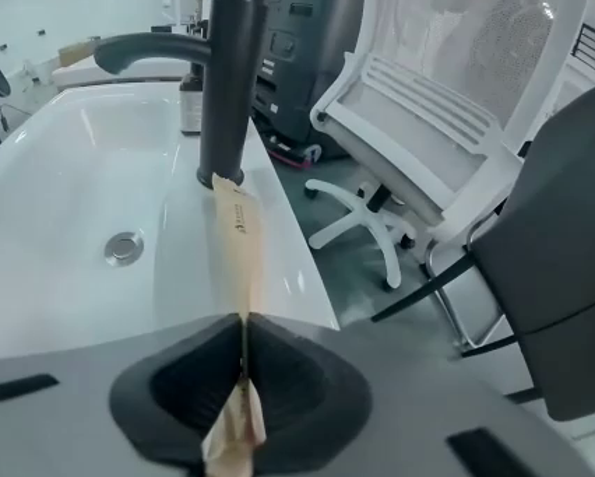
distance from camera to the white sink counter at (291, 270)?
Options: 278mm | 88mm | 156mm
156mm
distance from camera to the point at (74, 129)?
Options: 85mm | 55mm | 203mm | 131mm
203mm
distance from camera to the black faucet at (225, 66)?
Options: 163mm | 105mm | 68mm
105mm
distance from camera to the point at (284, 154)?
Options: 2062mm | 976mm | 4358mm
976mm
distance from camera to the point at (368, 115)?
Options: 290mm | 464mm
464mm
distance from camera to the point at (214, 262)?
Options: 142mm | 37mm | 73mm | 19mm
142mm
